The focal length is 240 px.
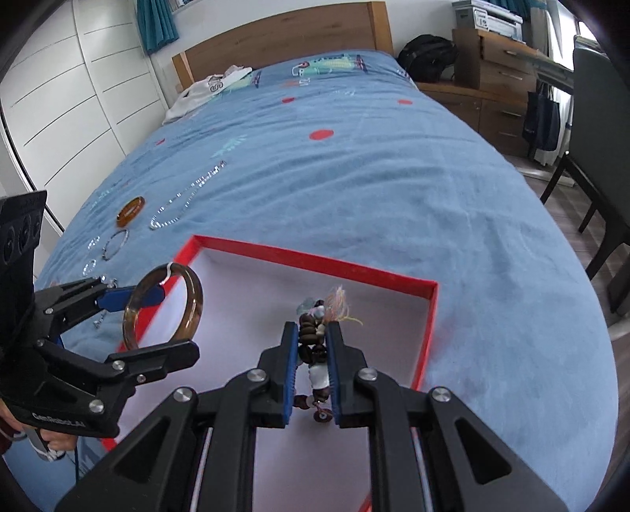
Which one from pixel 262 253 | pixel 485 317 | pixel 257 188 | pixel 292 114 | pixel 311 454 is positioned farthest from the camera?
pixel 292 114

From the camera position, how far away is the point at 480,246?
167 mm

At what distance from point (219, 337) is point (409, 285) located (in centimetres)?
14.4

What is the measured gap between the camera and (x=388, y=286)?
0.459ft

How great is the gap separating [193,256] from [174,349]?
0.383 feet

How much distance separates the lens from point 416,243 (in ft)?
0.599

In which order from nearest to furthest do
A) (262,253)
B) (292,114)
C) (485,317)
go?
(485,317)
(262,253)
(292,114)

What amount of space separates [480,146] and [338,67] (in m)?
0.975

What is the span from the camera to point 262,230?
24.0cm

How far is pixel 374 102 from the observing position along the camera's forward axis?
48.9cm

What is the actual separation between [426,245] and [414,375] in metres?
0.107

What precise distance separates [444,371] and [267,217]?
0.713ft

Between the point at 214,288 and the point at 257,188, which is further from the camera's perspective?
the point at 257,188

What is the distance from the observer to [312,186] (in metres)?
0.271

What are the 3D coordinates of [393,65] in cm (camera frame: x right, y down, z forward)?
(42.2, -103.3, 87.7)

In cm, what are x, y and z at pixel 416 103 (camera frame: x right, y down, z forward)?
(27.1, -41.8, 47.9)

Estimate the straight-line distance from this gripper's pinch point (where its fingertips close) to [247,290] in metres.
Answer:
0.087

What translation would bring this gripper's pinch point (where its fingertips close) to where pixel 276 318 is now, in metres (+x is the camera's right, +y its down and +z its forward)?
(-0.027, 0.003, 0.046)

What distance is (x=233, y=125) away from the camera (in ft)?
1.796

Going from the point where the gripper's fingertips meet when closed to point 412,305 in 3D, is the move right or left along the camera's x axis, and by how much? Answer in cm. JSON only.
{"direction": "right", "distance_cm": 6.1}

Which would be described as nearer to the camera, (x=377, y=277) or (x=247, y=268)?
(x=377, y=277)

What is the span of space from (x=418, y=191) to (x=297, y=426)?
0.767 feet

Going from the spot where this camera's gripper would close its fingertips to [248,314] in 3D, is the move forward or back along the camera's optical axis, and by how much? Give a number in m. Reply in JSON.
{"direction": "forward", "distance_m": 0.053}

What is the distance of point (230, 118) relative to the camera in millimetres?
629

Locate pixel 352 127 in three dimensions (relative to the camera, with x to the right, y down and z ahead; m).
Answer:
(0.074, -0.248, 0.381)

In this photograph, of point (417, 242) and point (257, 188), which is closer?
point (417, 242)

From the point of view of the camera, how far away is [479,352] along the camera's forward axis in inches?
4.69
